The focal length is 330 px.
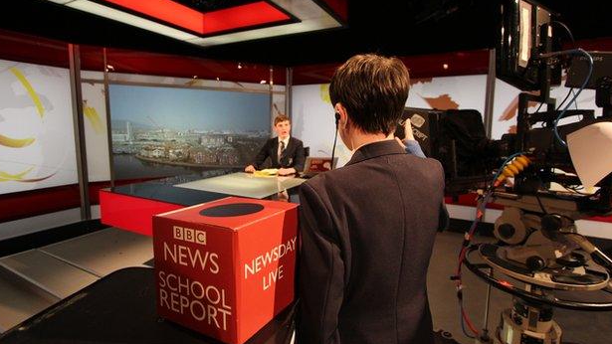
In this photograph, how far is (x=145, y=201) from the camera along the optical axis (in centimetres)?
207

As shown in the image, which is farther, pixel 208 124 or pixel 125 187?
pixel 208 124

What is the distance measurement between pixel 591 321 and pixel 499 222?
1917 mm

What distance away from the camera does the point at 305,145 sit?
6060 mm

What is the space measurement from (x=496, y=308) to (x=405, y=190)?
99.6 inches

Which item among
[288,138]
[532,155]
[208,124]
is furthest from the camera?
[208,124]

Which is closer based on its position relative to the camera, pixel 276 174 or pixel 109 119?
pixel 276 174

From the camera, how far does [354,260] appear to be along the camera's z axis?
0.81 meters

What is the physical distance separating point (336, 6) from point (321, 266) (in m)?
3.37

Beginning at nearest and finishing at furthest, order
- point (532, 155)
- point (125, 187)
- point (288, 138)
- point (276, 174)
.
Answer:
point (532, 155) < point (125, 187) < point (276, 174) < point (288, 138)

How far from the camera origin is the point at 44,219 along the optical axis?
12.6ft

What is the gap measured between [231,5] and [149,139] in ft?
7.12

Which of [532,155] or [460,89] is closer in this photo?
[532,155]

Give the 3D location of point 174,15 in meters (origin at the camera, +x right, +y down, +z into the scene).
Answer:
(-1.44, -1.71, 3.64)

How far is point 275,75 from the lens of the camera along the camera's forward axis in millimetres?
5866

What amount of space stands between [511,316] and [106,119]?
469 cm

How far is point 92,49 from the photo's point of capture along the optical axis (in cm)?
406

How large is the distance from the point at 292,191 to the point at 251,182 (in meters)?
0.54

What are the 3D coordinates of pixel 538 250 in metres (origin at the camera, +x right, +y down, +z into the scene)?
(0.92, 0.31, 1.32)

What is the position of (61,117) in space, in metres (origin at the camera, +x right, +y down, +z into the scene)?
(-2.89, -0.64, 3.90)

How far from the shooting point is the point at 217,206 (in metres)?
0.79

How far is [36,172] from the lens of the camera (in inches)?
148

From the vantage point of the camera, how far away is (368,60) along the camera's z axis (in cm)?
85
